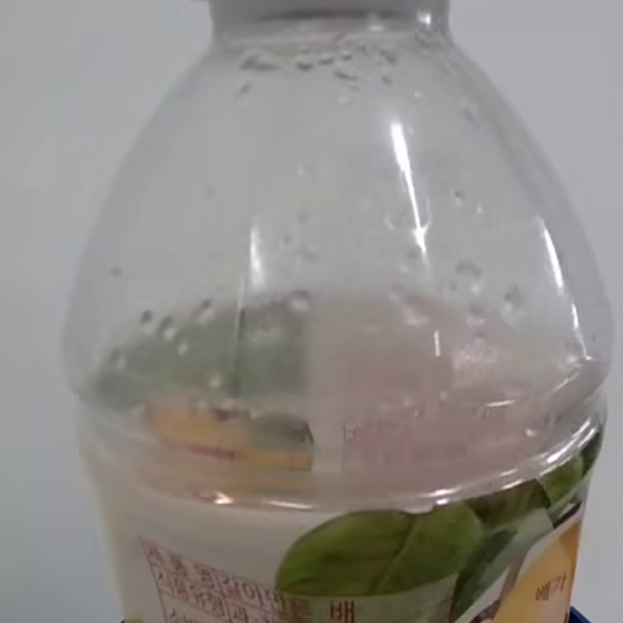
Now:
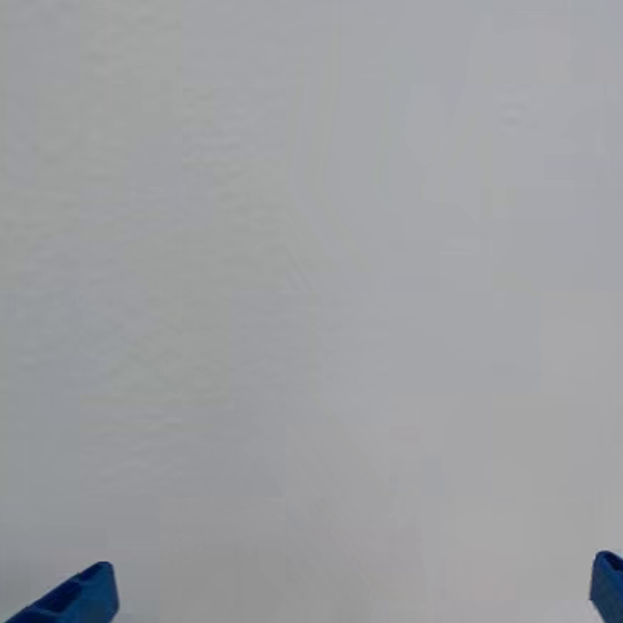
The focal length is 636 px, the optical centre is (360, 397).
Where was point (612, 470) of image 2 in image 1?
[604, 551]
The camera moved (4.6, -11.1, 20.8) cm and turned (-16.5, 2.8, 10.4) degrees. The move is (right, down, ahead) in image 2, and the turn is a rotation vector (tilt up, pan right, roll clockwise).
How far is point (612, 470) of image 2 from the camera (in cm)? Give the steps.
In image 1: (604, 551)
Lens distortion: small
With the camera's turn undone = (604, 551) rotated by (16.5, -2.8, -10.4) degrees = (572, 323)
Disparity in y = 323 - 470 = -147 px
Pixels from centre = 323 - 397 = -74 px
Depth = (focal length * move down - pixels from centre * move ahead) / disparity = (636 * (-11.1) - (-74) * 20.8) / (-147) = (-7059.6 - (-1539.2)) / (-147) = -5520.4 / (-147) = 37.6 cm
